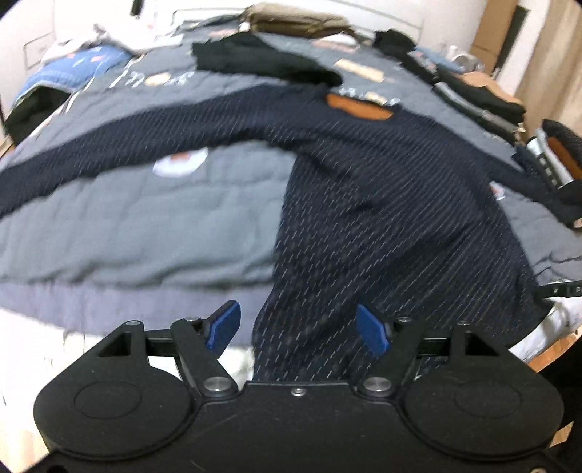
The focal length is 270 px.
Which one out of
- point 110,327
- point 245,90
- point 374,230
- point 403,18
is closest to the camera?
point 110,327

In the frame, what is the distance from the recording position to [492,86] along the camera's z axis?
1.296 m

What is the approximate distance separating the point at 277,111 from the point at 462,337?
1.398 feet

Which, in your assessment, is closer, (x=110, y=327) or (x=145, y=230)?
(x=110, y=327)

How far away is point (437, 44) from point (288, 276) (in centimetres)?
233.6

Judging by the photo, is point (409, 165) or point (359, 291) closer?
point (359, 291)

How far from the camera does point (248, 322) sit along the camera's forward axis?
199 mm

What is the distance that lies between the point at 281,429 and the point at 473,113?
104.8 centimetres

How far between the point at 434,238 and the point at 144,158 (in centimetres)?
35.3

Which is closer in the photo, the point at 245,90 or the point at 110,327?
the point at 110,327

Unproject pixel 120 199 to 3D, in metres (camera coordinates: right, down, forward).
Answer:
(-0.188, -0.042, 0.241)

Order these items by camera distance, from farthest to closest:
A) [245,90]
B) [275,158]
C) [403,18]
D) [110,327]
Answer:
[403,18], [245,90], [275,158], [110,327]

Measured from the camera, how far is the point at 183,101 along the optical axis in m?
0.415

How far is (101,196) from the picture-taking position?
238 millimetres

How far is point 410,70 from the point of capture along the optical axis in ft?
3.757

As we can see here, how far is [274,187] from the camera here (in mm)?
291

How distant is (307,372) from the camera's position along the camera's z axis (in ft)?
0.576

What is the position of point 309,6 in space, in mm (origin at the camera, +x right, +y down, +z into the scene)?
(70, -1502, 1270)

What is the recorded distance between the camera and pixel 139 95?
0.419 m

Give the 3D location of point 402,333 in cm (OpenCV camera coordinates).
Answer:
(3.6, 3.3, 8.6)

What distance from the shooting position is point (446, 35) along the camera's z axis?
1.467m

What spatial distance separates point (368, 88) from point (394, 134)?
37.0 cm

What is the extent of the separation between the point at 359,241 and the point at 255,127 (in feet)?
0.681
